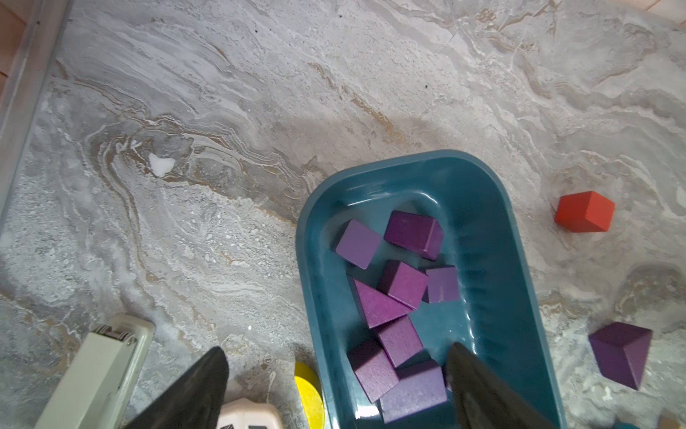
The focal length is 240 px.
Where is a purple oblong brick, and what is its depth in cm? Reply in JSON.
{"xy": [413, 231], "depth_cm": 21.8}
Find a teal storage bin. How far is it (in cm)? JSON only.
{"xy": [441, 183], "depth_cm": 22.0}
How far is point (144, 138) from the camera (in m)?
0.208
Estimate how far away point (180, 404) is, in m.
0.068
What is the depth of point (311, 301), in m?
0.154
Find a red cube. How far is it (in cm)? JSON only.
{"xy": [584, 210], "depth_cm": 23.4}
